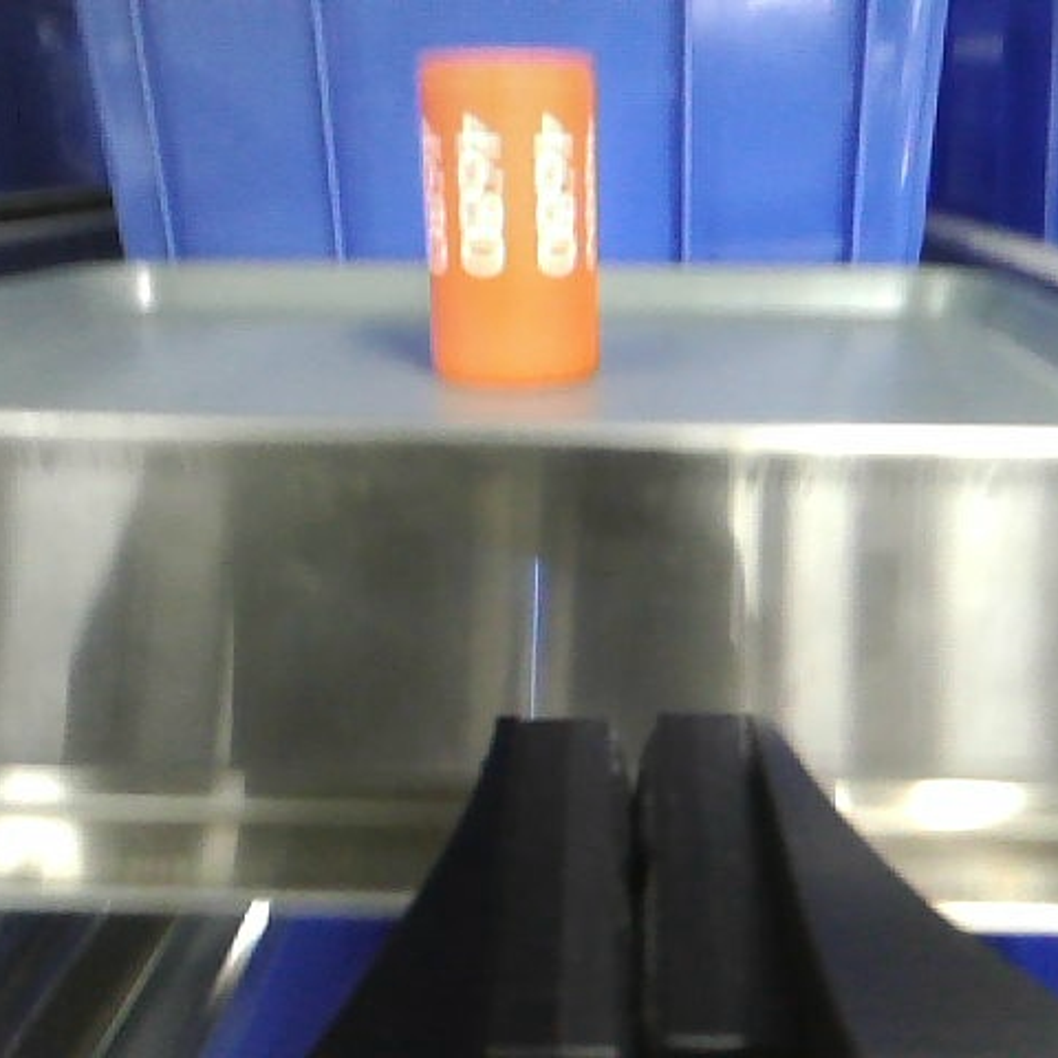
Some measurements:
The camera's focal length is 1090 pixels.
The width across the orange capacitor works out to 4 centimetres.
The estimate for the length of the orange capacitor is 8 centimetres.
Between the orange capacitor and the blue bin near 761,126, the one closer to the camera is the orange capacitor.
